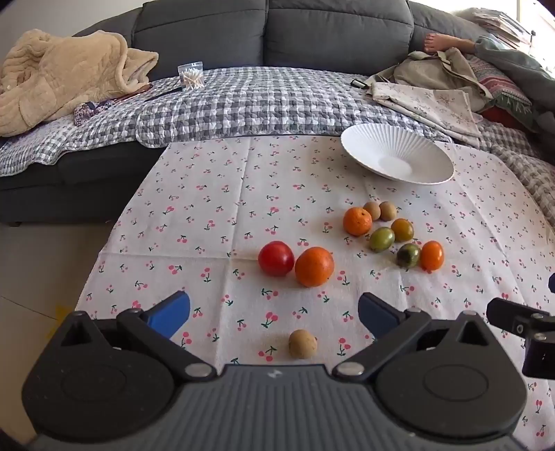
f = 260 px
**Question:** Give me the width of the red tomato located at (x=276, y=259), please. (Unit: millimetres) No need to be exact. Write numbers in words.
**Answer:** thirty-eight millimetres

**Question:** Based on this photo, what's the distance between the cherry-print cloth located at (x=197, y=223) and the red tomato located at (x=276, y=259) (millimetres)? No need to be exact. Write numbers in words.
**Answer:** one hundred thirty-nine millimetres

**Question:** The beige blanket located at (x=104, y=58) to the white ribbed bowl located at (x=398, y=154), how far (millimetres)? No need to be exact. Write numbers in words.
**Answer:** one thousand one hundred thirty-six millimetres

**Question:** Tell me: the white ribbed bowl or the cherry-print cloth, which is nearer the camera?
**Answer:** the cherry-print cloth

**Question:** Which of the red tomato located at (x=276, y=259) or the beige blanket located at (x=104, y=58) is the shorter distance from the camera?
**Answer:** the red tomato

